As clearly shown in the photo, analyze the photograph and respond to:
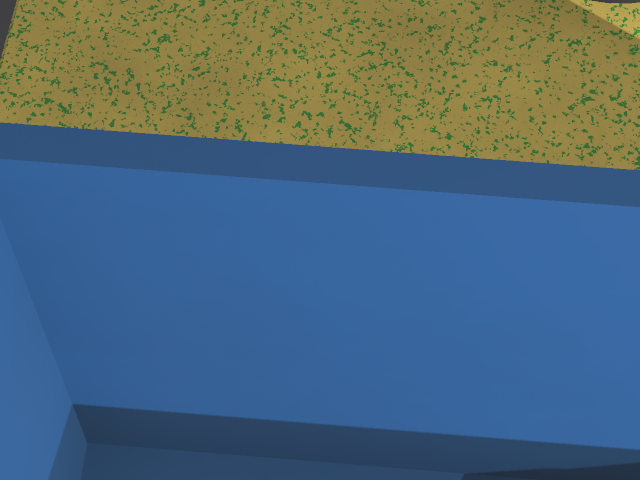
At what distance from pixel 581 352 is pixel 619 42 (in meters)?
0.263

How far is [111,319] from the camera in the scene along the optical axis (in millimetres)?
456

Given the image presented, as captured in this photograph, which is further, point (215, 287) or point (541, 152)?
point (541, 152)

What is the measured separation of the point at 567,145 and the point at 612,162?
0.072 ft

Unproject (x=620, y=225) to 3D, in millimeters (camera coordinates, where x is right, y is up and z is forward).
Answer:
(82, 4, 376)

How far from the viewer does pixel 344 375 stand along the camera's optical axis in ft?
1.576

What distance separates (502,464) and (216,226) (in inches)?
8.01

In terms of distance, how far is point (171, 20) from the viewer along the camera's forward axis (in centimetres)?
67.1

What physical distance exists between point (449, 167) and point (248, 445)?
0.214 m

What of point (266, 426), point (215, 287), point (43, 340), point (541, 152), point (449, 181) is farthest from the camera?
point (541, 152)

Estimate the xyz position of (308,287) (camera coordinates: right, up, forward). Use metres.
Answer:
(-0.004, -0.015, 0.424)

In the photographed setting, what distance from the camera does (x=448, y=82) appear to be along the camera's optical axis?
0.655 m

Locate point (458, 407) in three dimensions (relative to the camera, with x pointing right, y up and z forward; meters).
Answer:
(0.050, -0.061, 0.497)

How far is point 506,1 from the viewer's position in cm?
67.9

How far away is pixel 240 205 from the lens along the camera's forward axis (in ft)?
1.257

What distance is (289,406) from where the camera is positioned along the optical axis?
51.0 cm

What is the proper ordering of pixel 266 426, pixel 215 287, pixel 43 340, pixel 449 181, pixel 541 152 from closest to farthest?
pixel 449 181 → pixel 215 287 → pixel 43 340 → pixel 266 426 → pixel 541 152

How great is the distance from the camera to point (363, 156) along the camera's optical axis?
0.373 meters

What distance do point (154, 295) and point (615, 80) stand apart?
307mm

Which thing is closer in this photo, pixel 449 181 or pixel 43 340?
pixel 449 181

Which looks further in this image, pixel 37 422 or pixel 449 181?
pixel 37 422

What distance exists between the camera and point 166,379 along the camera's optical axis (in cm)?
49.7

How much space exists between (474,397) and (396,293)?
0.083 m
